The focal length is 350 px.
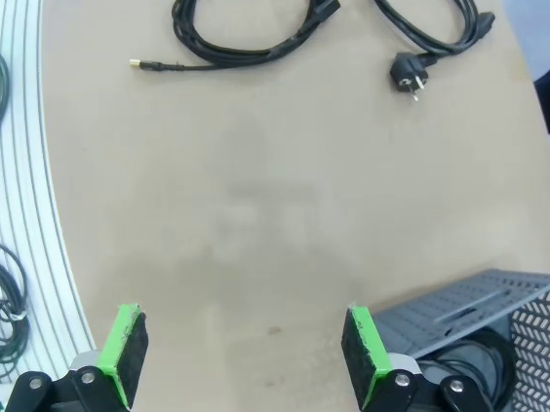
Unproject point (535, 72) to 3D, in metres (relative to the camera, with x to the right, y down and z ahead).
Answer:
(1.260, -0.665, 1.299)

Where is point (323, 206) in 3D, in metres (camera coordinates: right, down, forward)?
(0.046, 0.000, 0.339)

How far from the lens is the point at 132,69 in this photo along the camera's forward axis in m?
0.330

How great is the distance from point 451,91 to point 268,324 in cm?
32.3

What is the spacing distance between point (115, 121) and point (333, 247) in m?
0.253

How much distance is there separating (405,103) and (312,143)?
0.112m

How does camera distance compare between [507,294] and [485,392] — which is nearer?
[507,294]

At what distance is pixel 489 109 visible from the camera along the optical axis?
355mm

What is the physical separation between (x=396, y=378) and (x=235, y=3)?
37.5cm

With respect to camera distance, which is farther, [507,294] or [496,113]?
[496,113]

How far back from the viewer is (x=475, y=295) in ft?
0.929

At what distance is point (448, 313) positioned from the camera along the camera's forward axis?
269 millimetres

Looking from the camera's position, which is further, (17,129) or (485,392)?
(17,129)

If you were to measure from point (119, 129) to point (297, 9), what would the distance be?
0.740 ft

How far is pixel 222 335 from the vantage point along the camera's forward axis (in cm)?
32.9

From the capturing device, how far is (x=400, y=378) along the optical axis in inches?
3.39

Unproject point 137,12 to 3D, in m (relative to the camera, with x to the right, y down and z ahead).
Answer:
(-0.154, -0.215, 0.331)

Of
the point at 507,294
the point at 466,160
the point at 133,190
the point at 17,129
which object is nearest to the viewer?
the point at 507,294

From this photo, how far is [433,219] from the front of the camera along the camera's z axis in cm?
34.7

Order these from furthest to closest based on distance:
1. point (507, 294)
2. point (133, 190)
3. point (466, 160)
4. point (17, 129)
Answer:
point (17, 129) > point (466, 160) > point (133, 190) > point (507, 294)

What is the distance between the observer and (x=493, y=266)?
1.153 ft

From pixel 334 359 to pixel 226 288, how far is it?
13.3cm

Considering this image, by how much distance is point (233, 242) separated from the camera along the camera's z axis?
1.091 ft
